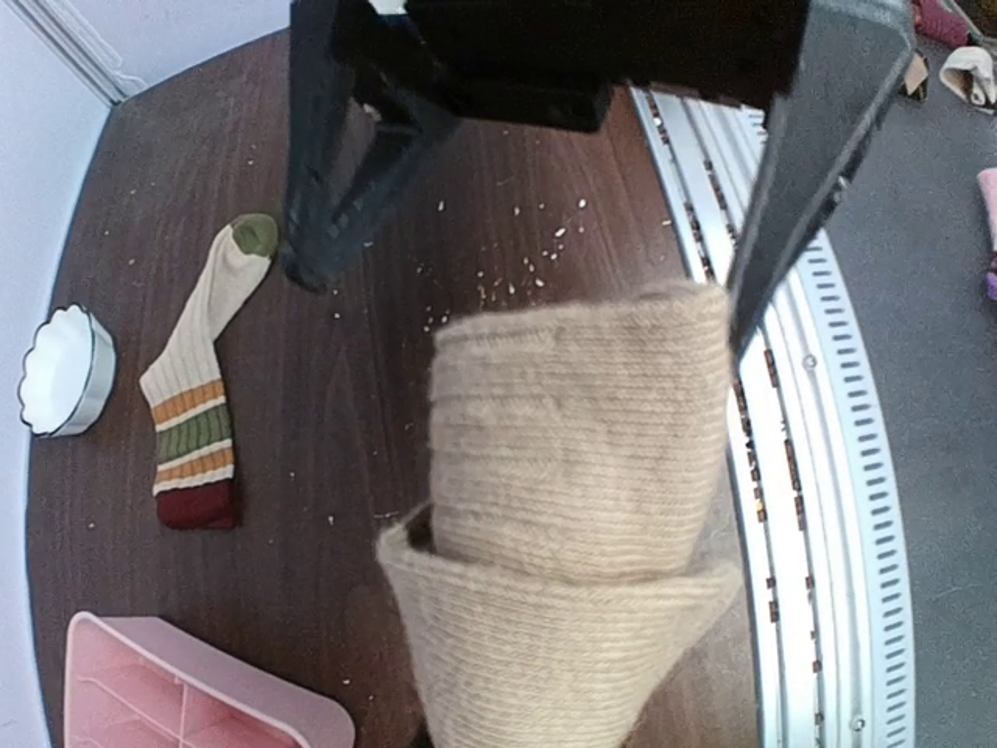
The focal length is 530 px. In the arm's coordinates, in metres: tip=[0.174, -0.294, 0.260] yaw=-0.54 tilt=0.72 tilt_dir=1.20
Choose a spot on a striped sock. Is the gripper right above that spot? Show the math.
Striped sock: pixel (181, 385)
Going straight down, the gripper lands at: (570, 575)
Gap right in the image ≈ -0.328 m
Gap up in the image ≈ 0.136 m
Image right, in the arm's axes = (cos(yaw), sin(yaw)) = (cos(-0.54), sin(-0.54)) = (0.858, -0.514)
Image up, in the arm's axes = (-sin(yaw), cos(yaw)) = (0.514, 0.858)
Move = gap right * image right + gap up * image up = -0.328 * (0.858, -0.514) + 0.136 * (0.514, 0.858) = (-0.212, 0.285) m
New position = tip + move = (0.174, -0.294) + (-0.212, 0.285) = (-0.038, -0.009) m
Distance to move = sqrt((-0.212)^2 + 0.285^2) = 0.355 m
Lined up (within 0.02 m)? 0.355 >= 0.02, so no
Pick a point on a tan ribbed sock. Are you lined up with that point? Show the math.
Tan ribbed sock: pixel (552, 599)
Going straight down, the gripper lands at: (570, 575)
Gap right in the image ≈ 0.010 m (measured in the arm's xy plane; from this camera angle, the point appears left of the landing spot)
Gap up in the image ≈ 0.018 m (measured in the arm's xy plane; from this camera angle, the point appears below the landing spot)
Image right, in the arm's axes = (cos(yaw), sin(yaw)) = (cos(-0.54), sin(-0.54)) = (0.858, -0.514)
Image up, in the arm's axes = (-sin(yaw), cos(yaw)) = (0.514, 0.858)
Move = gap right * image right + gap up * image up = 0.010 * (0.858, -0.514) + 0.018 * (0.514, 0.858) = (0.018, 0.010) m
New position = tip + move = (0.174, -0.294) + (0.018, 0.010) = (0.192, -0.284) m
Distance to move = sqrt(0.018^2 + 0.010^2) = 0.021 m
Lined up (within 0.02 m)? 0.021 >= 0.02, so no
